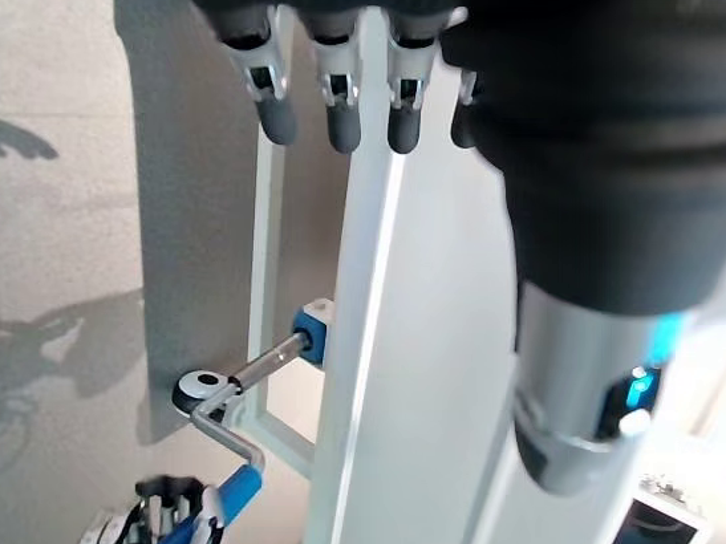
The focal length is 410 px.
> What's the distance to the spot at (462, 88) from the camera position? Round it. Tell me briefly.
From the viewpoint of this photo, the spot at (462, 88) is 7 inches away.
> please estimate depth for the spot at (125, 262)
Round it. Tell me briefly.
The distance between the lens and the spot at (125, 262) is 27 inches.
> How far back from the lens is the spot at (55, 385)? Round it. Tell me briefly.
In this image, the depth of the spot at (55, 385) is roughly 26 inches.
> I need to know: is the spot at (559, 531) nearer the camera than the spot at (153, 264) is?
yep
> Let me know the depth of the spot at (510, 382). Round it. Tell me briefly.
The camera is separated from the spot at (510, 382) by 11 inches.
> What is the depth value of the spot at (183, 165)? Round it. Tell me briefly.
In camera coordinates, the spot at (183, 165) has a depth of 28 inches.
> How far is the spot at (55, 385) to the spot at (559, 531)? Round it. Tell me briefly.
The Euclidean distance from the spot at (55, 385) to the spot at (559, 531) measures 28 inches.
